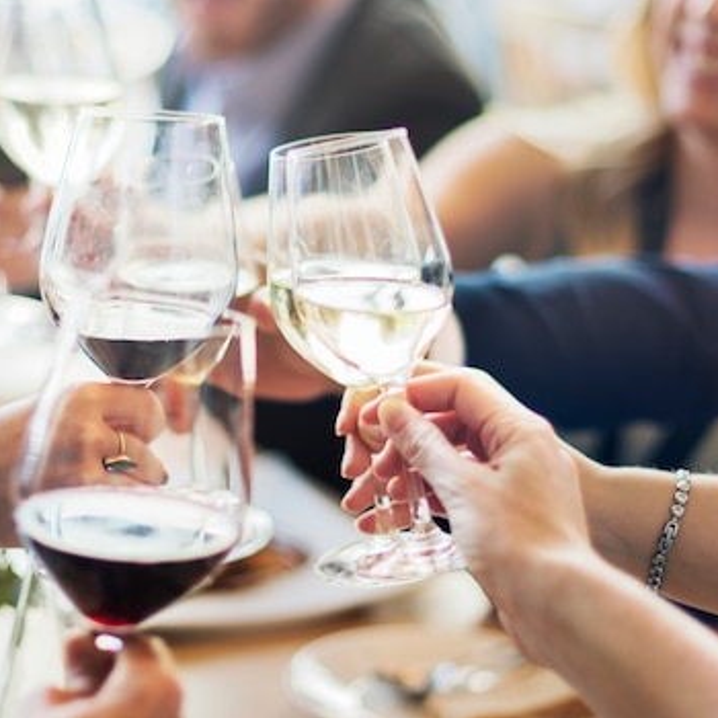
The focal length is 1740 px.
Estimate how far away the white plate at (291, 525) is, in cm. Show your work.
Edge pixels: (282, 461), (167, 634)
Actual size ~ 18.6 cm
Size in the image = sqrt((282 - 167)**2 + (634 - 461)**2) = 208 px
Distance = focal length * actual size / size in the image = 1740 * 18.6 / 208 = 155.6 cm
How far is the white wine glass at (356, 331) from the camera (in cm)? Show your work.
Edge pixels: (356, 132), (370, 580)
Actual size ~ 26.9 cm
Size in the image = sqrt((370 - 356)**2 + (580 - 132)**2) = 448 px
Distance = focal length * actual size / size in the image = 1740 * 26.9 / 448 = 104.5 cm
